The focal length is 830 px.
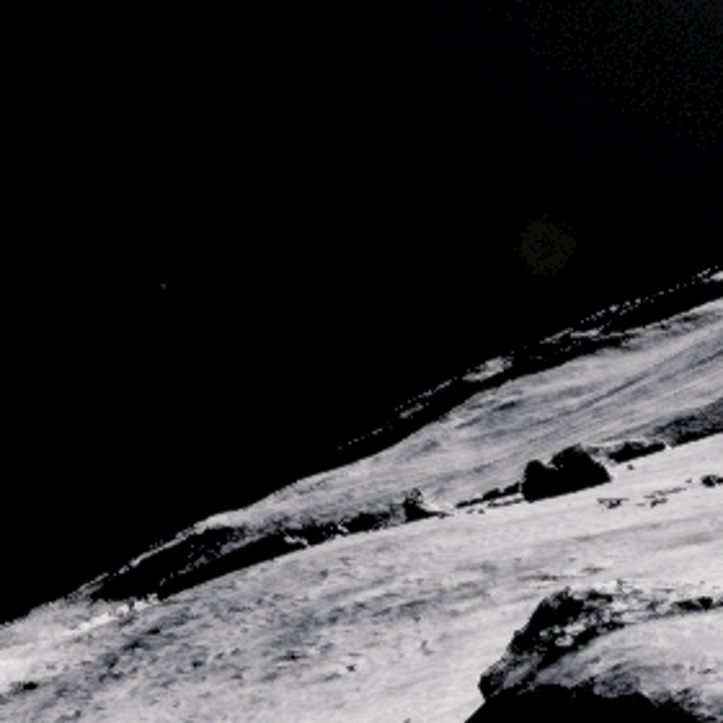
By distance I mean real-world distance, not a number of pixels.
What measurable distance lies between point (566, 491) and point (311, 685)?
35982mm

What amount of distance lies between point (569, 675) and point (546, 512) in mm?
35111

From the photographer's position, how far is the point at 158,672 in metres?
32.1

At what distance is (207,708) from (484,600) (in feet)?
23.5

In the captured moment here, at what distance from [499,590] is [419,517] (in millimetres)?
41534

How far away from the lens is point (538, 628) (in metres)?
4.44

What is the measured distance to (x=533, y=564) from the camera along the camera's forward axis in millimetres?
22031

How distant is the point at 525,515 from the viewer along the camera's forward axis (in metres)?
38.3

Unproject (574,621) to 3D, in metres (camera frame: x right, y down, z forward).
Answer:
(1.12, 1.37, 4.09)

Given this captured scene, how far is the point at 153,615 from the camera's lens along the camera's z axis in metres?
62.6

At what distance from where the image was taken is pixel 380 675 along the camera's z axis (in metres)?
15.2

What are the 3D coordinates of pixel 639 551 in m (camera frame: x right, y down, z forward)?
(6.66, 4.62, 18.71)

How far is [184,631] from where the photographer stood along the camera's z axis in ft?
142

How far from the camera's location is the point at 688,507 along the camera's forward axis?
82.9ft

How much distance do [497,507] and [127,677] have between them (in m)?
23.9

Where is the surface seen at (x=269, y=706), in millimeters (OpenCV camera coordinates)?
(-1774, 7202, 16958)

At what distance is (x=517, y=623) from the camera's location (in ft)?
48.8

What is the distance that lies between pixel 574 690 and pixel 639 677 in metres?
0.35
